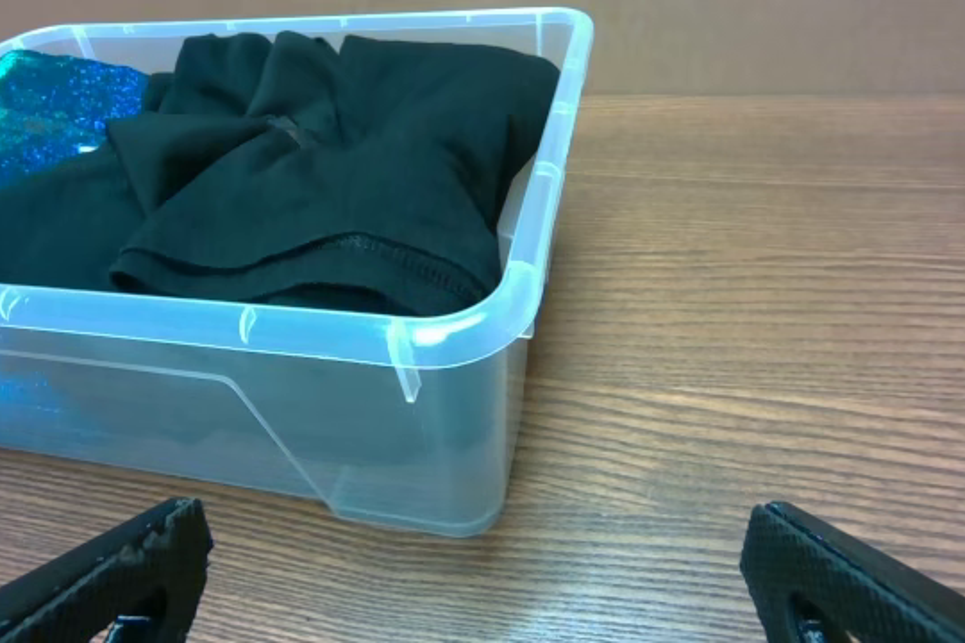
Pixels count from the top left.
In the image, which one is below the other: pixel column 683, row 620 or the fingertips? In the image, pixel column 683, row 620 is below the fingertips.
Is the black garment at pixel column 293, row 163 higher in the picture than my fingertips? Yes.
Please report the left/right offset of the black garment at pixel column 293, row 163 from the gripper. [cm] Something like 6.4 centimetres to the left.
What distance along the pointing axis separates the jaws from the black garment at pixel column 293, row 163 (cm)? About 13.4 centimetres along the axis.
